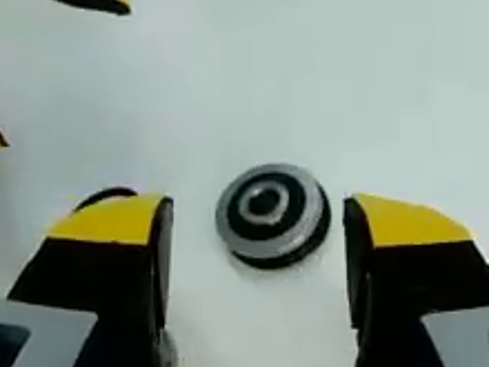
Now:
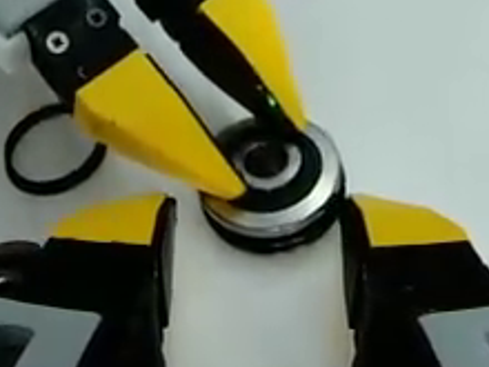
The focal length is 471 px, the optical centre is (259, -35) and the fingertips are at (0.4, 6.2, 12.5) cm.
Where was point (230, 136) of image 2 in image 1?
[235, 189]
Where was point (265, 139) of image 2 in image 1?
[261, 185]
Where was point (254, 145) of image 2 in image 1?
[254, 192]
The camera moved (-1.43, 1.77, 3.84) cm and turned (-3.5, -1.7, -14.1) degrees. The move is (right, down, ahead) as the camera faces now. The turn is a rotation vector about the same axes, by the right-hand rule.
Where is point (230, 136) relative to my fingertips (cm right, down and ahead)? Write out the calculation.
In image 1: (235, 189)
Lens distortion: too large to triangulate
Depth ~ 13.6 cm
Right of the camera ~ -0.9 cm
Down from the camera ~ 5.2 cm
Offset = (right, down, depth) - fingertips = (-0.9, 5.2, 13.6) - (0.4, 6.2, 12.5) = (-1.3, -1.0, 1.1) cm
Would closing now pinch that exact spot? maybe
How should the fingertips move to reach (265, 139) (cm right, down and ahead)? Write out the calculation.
In image 1: (261, 185)
Lens distortion: too large to triangulate
Depth ~ 13.2 cm
Right of the camera ~ 0.2 cm
Down from the camera ~ 5.1 cm
Offset = (right, down, depth) - fingertips = (0.2, 5.1, 13.2) - (0.4, 6.2, 12.5) = (-0.2, -1.1, 0.7) cm
Would closing now pinch that exact spot? maybe
